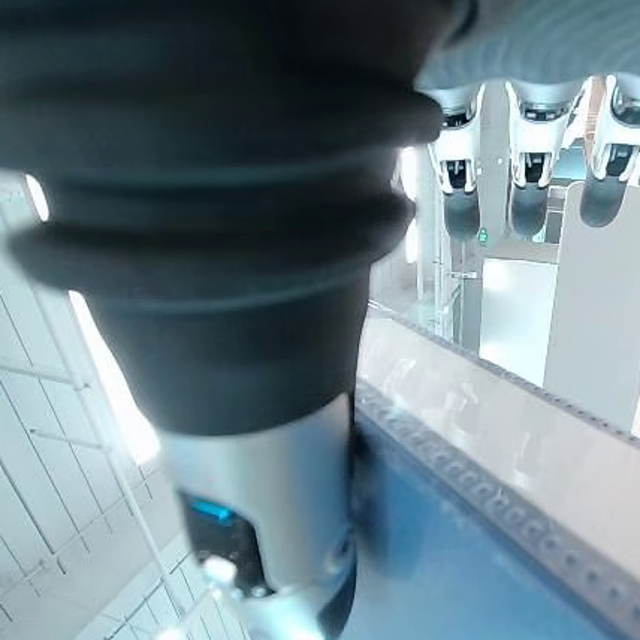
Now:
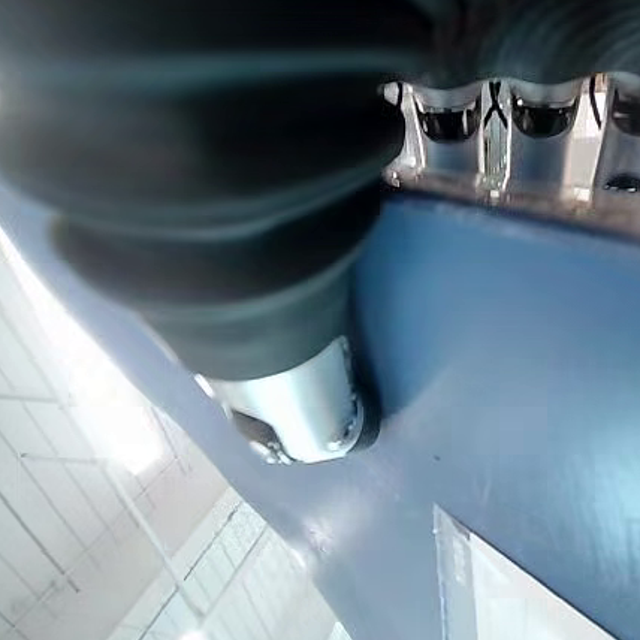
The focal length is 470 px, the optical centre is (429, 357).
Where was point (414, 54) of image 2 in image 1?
on the gripper
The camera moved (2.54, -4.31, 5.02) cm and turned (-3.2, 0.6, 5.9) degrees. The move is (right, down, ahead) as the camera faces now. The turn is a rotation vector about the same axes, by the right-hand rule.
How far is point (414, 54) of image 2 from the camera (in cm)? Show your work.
Same point in image 1: it moves with the camera, so can't triangulate
Estimated depth ≈ 5.3 cm
